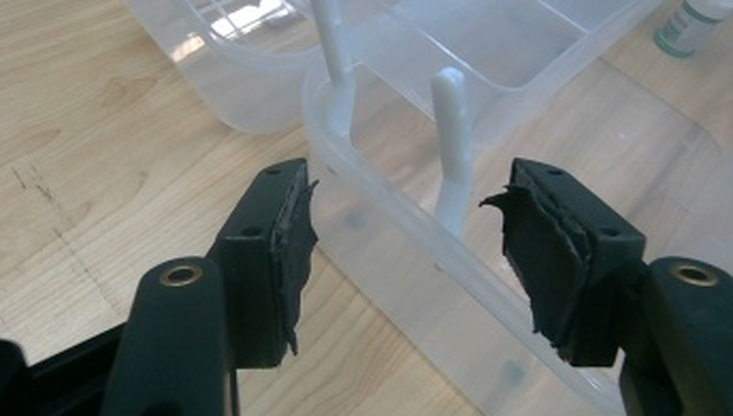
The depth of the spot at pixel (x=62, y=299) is two hundred thirty-three millimetres.
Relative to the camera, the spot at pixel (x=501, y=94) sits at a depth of one hundred thirty-four millimetres.
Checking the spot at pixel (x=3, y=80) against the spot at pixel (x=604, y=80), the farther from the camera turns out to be the spot at pixel (x=604, y=80).
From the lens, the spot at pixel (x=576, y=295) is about eighty-one millimetres away.
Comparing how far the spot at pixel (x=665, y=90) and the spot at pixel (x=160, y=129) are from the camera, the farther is the spot at pixel (x=665, y=90).
